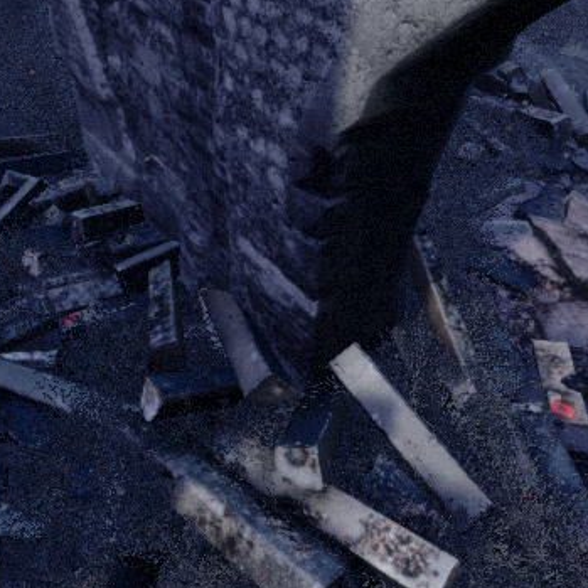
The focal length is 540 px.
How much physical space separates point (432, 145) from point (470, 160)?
2.92m

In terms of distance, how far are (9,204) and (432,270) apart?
3.43m

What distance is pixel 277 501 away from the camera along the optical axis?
2.76 m

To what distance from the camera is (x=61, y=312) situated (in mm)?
3897

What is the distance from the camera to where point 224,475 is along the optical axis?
287 cm

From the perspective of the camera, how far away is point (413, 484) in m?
2.86

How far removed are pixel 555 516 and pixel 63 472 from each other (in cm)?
264

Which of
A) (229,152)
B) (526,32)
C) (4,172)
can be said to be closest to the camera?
(229,152)

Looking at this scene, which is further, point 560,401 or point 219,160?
point 560,401

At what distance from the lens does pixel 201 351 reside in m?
3.42

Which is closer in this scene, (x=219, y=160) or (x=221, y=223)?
(x=219, y=160)

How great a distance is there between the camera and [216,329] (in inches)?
138

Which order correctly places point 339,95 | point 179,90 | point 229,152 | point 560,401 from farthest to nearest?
point 560,401 → point 179,90 → point 229,152 → point 339,95

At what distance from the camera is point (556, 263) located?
4588 millimetres

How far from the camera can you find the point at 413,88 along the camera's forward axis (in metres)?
2.03

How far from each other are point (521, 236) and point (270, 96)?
325 centimetres

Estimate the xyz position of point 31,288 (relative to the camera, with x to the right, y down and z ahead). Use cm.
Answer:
(-205, -4, 401)

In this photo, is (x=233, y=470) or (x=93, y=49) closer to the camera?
(x=233, y=470)

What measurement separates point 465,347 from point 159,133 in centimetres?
250

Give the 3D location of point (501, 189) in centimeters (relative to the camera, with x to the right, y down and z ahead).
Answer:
(190, -98, 519)

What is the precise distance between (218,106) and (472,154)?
336cm

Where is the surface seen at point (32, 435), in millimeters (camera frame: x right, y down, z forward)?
(-1604, 861, 3184)

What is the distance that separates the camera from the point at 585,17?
8.89 meters
